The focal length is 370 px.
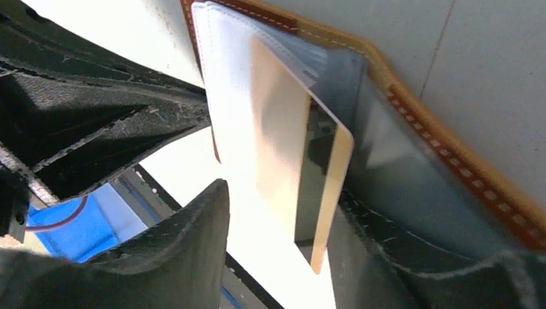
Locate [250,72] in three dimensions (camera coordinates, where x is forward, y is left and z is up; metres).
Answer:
(0.129, 0.008, 0.029)

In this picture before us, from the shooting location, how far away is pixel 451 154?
4.05 inches

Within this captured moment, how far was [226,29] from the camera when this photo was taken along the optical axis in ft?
0.43

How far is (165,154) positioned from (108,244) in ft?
1.93

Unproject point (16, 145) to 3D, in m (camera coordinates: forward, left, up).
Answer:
(0.137, 0.095, 0.003)

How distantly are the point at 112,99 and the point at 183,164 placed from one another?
0.13m

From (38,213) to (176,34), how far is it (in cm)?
62.8

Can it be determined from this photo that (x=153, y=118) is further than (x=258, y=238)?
No

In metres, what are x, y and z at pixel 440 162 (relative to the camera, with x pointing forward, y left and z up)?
(0.107, -0.049, -0.002)

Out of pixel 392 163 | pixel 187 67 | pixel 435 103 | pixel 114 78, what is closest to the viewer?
pixel 435 103

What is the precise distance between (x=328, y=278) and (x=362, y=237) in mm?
119

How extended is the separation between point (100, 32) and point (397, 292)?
0.26 metres

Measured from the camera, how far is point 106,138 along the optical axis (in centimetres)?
16.2

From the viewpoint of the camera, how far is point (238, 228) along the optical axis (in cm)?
25.8

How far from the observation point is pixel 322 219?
5.32 inches

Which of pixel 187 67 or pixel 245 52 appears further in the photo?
pixel 187 67

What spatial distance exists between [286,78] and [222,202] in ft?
0.17

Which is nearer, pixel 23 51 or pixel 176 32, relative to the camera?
pixel 23 51

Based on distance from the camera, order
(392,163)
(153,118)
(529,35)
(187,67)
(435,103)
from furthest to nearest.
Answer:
(187,67) → (153,118) → (392,163) → (435,103) → (529,35)

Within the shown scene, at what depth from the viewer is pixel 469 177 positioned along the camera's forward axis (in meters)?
0.10

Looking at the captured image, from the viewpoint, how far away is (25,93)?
0.13 metres

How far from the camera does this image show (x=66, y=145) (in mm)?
149

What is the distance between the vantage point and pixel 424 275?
0.172 feet
